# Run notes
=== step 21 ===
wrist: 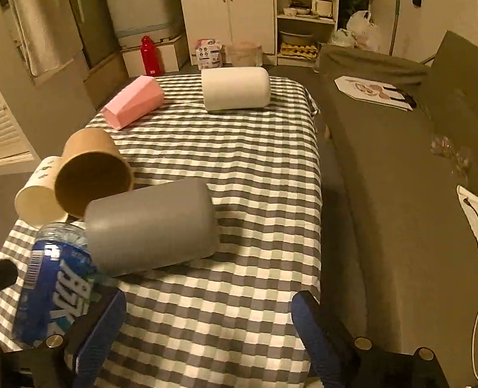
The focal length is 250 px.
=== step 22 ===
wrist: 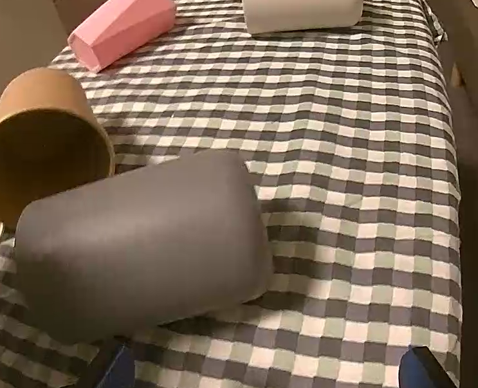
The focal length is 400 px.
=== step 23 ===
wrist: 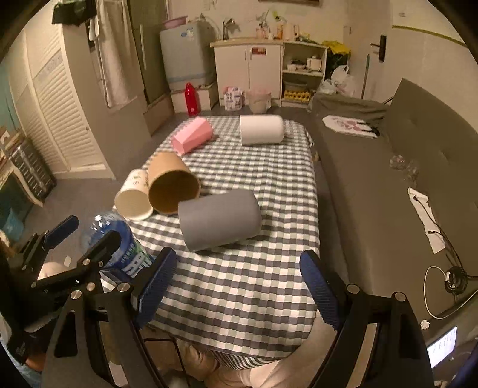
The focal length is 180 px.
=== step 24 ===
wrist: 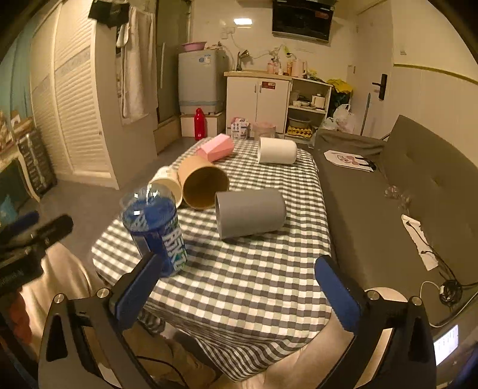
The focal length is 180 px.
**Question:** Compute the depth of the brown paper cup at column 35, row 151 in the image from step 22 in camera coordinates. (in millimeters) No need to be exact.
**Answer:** About 257 mm.

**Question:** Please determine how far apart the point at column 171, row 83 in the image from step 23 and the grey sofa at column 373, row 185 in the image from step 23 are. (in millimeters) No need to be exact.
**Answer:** ~2104 mm

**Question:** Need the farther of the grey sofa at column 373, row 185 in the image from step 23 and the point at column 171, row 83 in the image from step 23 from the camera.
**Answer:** The point at column 171, row 83 in the image from step 23 is farther.

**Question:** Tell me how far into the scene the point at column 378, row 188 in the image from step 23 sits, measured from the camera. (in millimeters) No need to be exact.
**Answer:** Somewhere near 585 mm.

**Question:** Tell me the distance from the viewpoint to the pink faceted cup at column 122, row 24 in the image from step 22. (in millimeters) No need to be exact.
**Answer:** Depth: 333 mm.

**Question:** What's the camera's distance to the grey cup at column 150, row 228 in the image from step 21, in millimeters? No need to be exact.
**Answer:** About 171 mm.

